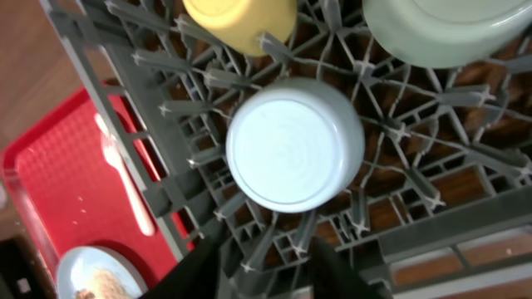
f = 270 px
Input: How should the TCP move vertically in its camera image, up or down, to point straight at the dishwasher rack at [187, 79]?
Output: Up.
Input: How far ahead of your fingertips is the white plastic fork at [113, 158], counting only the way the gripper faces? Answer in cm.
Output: 25.4 centimeters.
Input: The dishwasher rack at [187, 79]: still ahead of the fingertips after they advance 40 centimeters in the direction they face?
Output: No.
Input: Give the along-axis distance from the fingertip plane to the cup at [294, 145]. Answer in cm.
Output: 11.2 centimeters.
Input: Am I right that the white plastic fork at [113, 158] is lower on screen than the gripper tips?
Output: No.
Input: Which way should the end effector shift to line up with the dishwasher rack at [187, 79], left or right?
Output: Left.
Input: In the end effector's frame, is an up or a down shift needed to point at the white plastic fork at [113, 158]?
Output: Down.
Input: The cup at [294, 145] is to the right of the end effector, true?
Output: Yes.
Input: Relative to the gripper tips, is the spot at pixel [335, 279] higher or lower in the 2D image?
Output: Lower.
